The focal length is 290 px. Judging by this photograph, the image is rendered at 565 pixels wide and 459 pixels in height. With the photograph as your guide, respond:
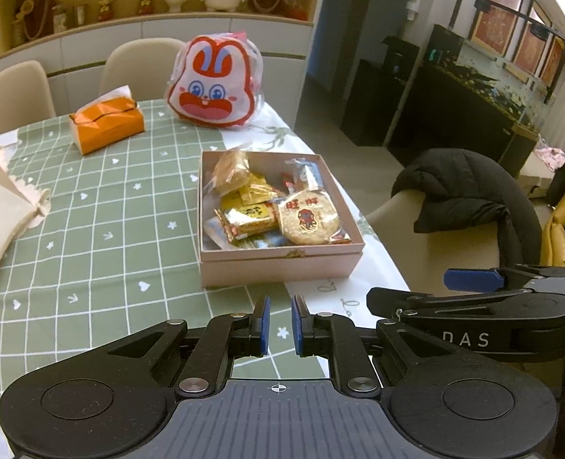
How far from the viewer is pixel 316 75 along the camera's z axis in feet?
10.77

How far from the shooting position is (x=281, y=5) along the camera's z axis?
1.26 metres

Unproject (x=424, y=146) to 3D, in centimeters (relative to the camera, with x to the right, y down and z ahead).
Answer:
(113.8, -67.1, 203.0)

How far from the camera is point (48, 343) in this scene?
235mm

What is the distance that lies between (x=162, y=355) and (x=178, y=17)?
1446 millimetres

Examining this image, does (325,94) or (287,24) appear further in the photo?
(325,94)

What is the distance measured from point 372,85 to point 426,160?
5.715 feet

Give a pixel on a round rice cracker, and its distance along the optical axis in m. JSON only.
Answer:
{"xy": [309, 219], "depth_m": 0.362}

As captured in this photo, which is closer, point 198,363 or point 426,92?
point 198,363

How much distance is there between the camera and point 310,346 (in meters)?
0.10

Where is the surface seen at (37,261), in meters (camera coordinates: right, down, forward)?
(-0.357, 0.045, 0.302)

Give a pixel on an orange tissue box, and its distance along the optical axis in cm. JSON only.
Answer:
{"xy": [107, 124], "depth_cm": 47.6}

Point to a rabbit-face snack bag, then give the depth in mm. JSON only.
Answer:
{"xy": [216, 84], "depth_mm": 533}

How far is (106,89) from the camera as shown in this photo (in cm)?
88.5

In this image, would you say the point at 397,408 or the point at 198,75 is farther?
the point at 198,75

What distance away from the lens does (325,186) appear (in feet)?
1.49

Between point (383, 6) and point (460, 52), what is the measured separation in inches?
40.58

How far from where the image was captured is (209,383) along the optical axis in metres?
0.06

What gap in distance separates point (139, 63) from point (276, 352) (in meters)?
1.12

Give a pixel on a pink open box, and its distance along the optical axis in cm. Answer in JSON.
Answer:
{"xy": [277, 261], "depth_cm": 33.1}

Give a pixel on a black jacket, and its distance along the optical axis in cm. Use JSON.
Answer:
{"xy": [464, 194], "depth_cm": 56.1}

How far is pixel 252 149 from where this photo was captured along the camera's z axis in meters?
0.57

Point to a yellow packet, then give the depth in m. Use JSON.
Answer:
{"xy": [248, 215], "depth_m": 0.361}
